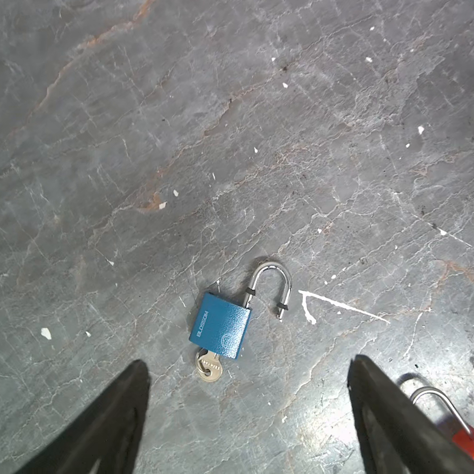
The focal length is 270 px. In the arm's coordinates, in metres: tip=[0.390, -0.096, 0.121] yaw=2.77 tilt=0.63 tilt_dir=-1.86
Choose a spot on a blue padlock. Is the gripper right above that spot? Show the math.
Blue padlock: pixel (220, 326)
Spot straight below the gripper: (254, 322)
Gap right in the image: about -0.024 m
Gap up in the image: about -0.001 m
Image right, in the arm's axes = (cos(yaw), sin(yaw)) = (cos(2.77), sin(2.77)) = (-0.932, 0.363)
Image up, in the arm's axes = (-sin(yaw), cos(yaw)) = (-0.363, -0.932)
Move = gap right * image right + gap up * image up = -0.024 * (-0.932, 0.363) + (-0.001) * (-0.363, -0.932) = (0.023, -0.008) m
Target = tip + move = (0.390, -0.096) + (0.023, -0.008) = (0.413, -0.104) m
Distance to move = sqrt(0.023^2 + (-0.008)^2) = 0.024 m
Lined up (within 0.02 m)? 0.024 >= 0.02, so no
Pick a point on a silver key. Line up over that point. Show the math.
Silver key: pixel (209, 367)
Spot straight below the gripper: (254, 322)
Gap right in the image: about -0.034 m
Gap up in the image: about -0.031 m
Image right, in the arm's axes = (cos(yaw), sin(yaw)) = (cos(2.77), sin(2.77)) = (-0.932, 0.363)
Image up, in the arm's axes = (-sin(yaw), cos(yaw)) = (-0.363, -0.932)
Move = gap right * image right + gap up * image up = -0.034 * (-0.932, 0.363) + (-0.031) * (-0.363, -0.932) = (0.043, 0.017) m
Target = tip + move = (0.390, -0.096) + (0.043, 0.017) = (0.433, -0.079) m
Distance to move = sqrt(0.043^2 + 0.017^2) = 0.046 m
Lined up before moving (within 0.02 m)? 0.046 >= 0.02, so no
